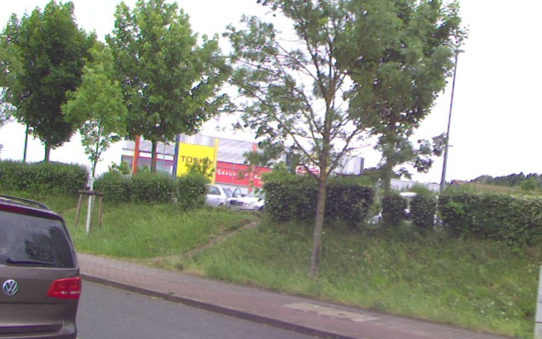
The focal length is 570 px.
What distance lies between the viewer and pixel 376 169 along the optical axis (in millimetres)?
15421

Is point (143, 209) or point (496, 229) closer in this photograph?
point (496, 229)

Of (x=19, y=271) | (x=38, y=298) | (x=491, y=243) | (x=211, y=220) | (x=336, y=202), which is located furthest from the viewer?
(x=211, y=220)

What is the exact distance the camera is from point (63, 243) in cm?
552

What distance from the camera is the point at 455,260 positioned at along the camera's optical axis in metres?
14.7

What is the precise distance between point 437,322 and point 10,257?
816cm

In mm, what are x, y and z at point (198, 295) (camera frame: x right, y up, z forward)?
(-1409, -2381, 11344)

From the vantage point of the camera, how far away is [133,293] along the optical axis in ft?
37.0

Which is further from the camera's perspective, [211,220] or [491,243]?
[211,220]

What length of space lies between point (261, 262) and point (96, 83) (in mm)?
8669

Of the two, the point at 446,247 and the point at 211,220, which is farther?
the point at 211,220

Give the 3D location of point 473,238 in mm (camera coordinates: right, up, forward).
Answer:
(5586, -1782, 15276)

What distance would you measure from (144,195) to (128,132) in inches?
109

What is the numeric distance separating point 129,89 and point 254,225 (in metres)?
8.52

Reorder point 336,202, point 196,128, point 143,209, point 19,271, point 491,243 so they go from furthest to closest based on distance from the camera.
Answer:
point 196,128 > point 143,209 > point 336,202 > point 491,243 > point 19,271

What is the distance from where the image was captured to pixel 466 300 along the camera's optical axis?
41.4 ft

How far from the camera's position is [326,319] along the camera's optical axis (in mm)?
9753

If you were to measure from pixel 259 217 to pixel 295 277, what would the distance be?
770 cm

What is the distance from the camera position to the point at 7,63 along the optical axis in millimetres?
30021

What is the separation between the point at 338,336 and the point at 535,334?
4554mm

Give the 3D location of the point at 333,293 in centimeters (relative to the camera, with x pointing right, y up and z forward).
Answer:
(142, -273, 1284)

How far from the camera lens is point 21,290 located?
4.35 metres

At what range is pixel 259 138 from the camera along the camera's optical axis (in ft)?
48.0
